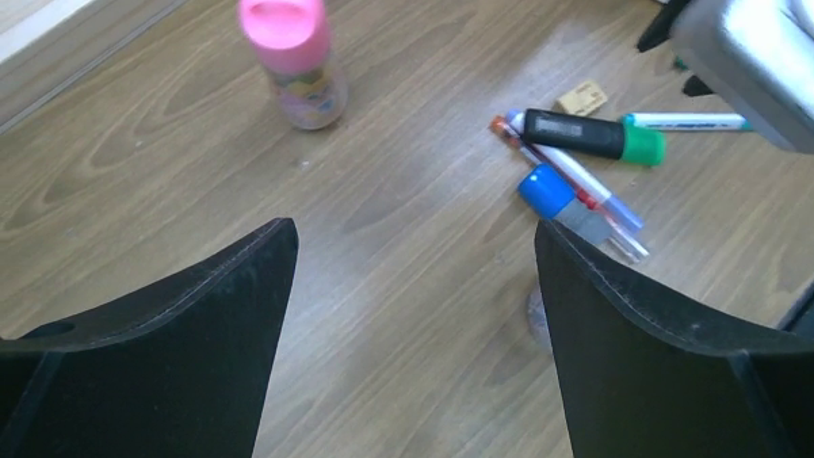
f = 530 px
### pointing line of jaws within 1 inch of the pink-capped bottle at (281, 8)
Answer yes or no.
no

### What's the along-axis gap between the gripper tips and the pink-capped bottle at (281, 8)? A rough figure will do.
14 centimetres

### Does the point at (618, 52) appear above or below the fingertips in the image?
above

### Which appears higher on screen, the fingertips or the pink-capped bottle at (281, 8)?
the pink-capped bottle at (281, 8)

